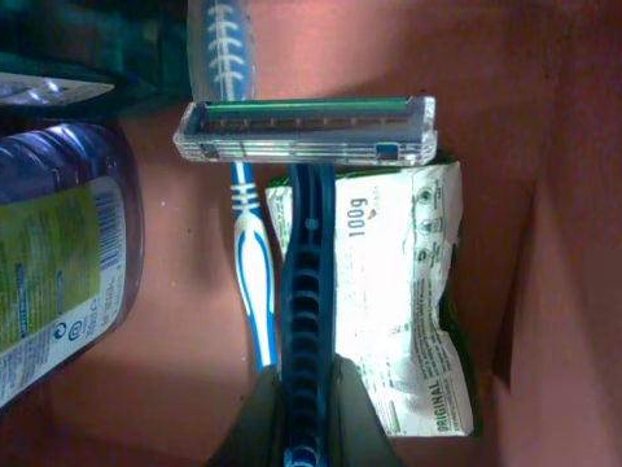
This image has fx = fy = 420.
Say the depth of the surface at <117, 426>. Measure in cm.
18.8 centimeters
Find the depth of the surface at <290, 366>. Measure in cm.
8.4 centimeters
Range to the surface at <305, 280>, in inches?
3.4 inches
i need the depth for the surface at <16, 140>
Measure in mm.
116 millimeters
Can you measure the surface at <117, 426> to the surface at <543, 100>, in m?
0.214 meters
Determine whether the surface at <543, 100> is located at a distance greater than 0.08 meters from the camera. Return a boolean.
true
